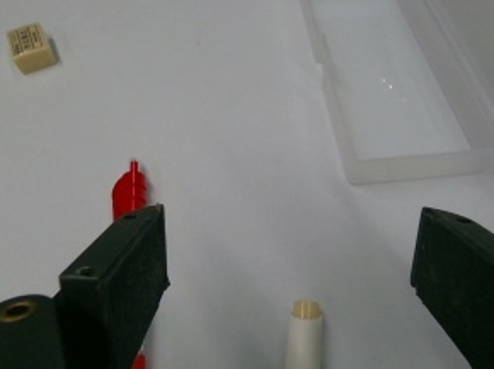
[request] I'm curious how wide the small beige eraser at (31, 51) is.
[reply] 23 mm
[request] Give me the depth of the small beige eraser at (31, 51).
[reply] 233 mm
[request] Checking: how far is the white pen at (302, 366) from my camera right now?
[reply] 133 mm
